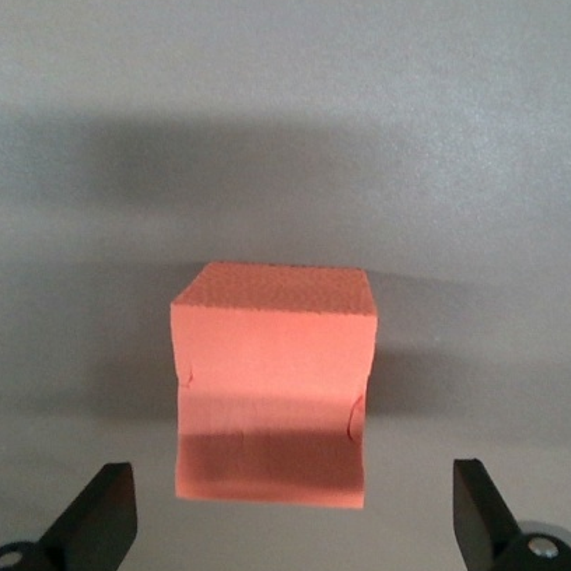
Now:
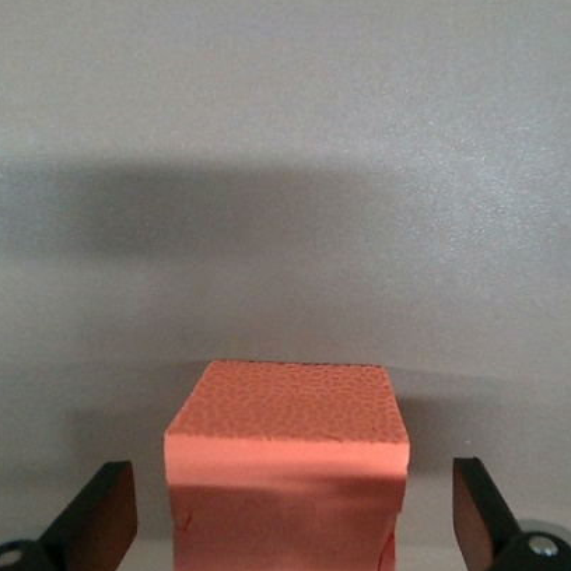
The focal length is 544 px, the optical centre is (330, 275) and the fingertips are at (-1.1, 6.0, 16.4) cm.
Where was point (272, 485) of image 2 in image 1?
[261, 346]
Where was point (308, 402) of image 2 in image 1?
[294, 289]
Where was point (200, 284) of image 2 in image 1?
[203, 208]
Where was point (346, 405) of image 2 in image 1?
[326, 291]
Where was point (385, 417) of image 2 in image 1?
[359, 300]
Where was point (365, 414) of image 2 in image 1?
[343, 298]
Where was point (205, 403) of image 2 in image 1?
[204, 288]
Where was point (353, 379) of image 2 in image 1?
[335, 276]
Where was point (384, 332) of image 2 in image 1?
[365, 241]
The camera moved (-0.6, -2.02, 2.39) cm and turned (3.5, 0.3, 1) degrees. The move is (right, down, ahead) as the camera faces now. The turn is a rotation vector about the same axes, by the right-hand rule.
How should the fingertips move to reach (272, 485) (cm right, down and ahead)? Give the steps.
Match in image 1: (261, 346)
Lens distortion: small
With the camera's turn undone = (261, 346) rotated by (-3.5, -0.3, -1) degrees = (259, 381)
Parallax in y = 381 - 485 = -104 px
Pixels from centre = 381 - 275 = 106 px
Depth = (focal length * move down - pixels from centre * move ahead) / parallax = (544 * (-2.02) - 106 * 2.39) / (-104) = (-1098.88 - 253.34) / (-104) = -1352.22 / (-104) = 13.0 cm
Right of the camera = (x - centre x) * depth / focal length = (272 - 330) * 13.0 / 544 = -1.4 cm
Down from the camera = (y - centre y) * depth / focal length = (485 - 275) * 13.0 / 544 = 5.0 cm
Offset = (right, down, depth) - fingertips = (-1.4, 5.0, 13.0) - (-1.1, 6.0, 16.4) = (-0.3, -1.0, -3.4) cm
Between the fingers? maybe
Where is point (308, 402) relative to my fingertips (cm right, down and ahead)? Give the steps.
Match in image 1: (294, 289)
Lens distortion: small
With the camera's turn undone = (294, 289) rotated by (-3.5, -0.3, -1) degrees = (292, 323)
Parallax in y = 323 - 402 = -79 px
Pixels from centre = 323 - 275 = 48 px
Depth = (focal length * move down - pixels from centre * move ahead) / parallax = (544 * (-2.02) - 48 * 2.39) / (-79) = (-1098.88 - 114.72) / (-79) = -1213.6 / (-79) = 15.4 cm
Right of the camera = (x - centre x) * depth / focal length = (308 - 330) * 15.4 / 544 = -0.6 cm
Down from the camera = (y - centre y) * depth / focal length = (402 - 275) * 15.4 / 544 = 3.6 cm
Offset = (right, down, depth) - fingertips = (-0.6, 3.6, 15.4) - (-1.1, 6.0, 16.4) = (0.5, -2.4, -1.0) cm
Between the fingers? no
